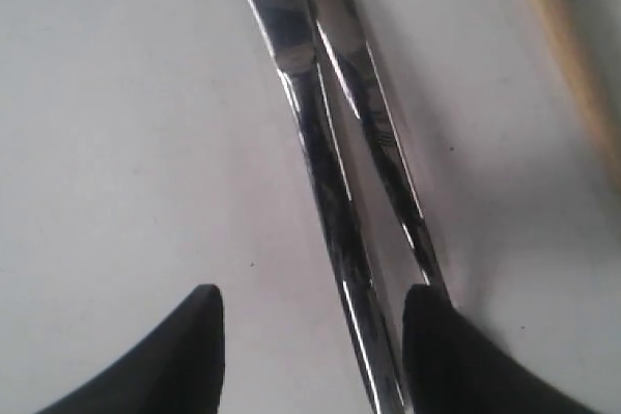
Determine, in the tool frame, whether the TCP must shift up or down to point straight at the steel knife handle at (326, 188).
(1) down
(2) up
(2) up
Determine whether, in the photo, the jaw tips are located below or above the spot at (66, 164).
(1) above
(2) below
(2) below
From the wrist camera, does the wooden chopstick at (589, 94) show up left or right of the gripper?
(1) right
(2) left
(1) right
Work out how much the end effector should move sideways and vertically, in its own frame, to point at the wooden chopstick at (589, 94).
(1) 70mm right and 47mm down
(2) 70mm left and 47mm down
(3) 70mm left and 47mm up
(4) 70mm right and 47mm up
(4) 70mm right and 47mm up
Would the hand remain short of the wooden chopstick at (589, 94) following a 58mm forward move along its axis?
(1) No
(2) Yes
(1) No
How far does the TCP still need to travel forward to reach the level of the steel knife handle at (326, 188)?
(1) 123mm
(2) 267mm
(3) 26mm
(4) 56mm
(3) 26mm
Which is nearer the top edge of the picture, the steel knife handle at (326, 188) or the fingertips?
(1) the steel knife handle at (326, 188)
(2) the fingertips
(1) the steel knife handle at (326, 188)
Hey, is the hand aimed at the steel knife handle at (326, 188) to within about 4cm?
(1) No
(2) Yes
(2) Yes
